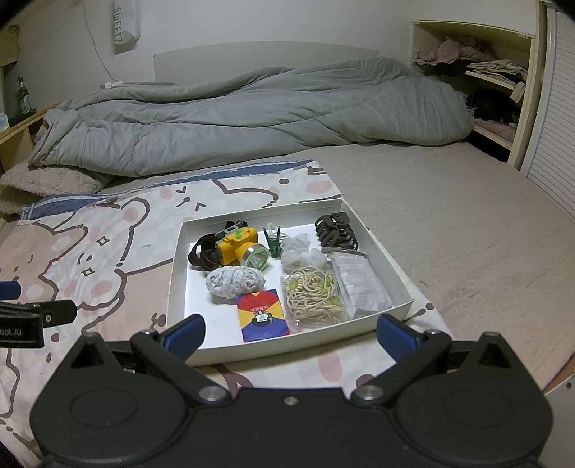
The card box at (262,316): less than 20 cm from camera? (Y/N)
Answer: N
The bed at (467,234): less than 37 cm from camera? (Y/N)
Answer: N
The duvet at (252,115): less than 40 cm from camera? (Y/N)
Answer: N
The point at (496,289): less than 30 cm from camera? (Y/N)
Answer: N
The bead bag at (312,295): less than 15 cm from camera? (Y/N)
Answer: N
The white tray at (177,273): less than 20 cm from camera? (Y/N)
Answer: N
